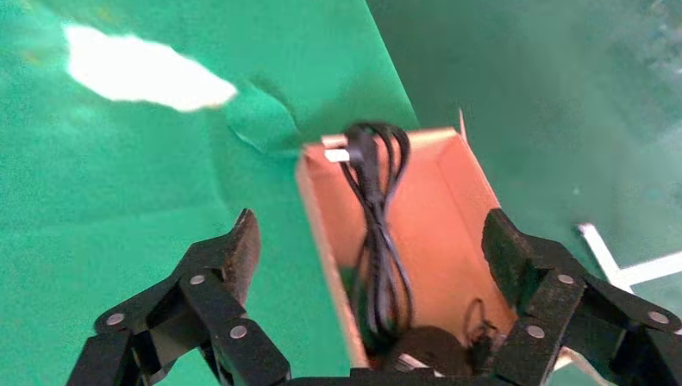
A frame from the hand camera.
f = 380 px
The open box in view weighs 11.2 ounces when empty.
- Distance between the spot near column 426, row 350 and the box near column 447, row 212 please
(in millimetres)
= 161
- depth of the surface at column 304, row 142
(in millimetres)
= 404
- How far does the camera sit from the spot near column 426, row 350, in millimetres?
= 312
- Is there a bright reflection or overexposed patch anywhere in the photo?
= Yes, there is a bright, overexposed white patch in the upper left of the photo.
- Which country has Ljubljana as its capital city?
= Ljubljana is the capital city of Slovenia.
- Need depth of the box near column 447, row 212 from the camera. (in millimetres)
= 419
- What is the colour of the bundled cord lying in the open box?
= Black
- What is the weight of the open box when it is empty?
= The open box weighs 11.2 ounces when empty.
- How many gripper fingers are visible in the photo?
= Two gripper fingers are visible.
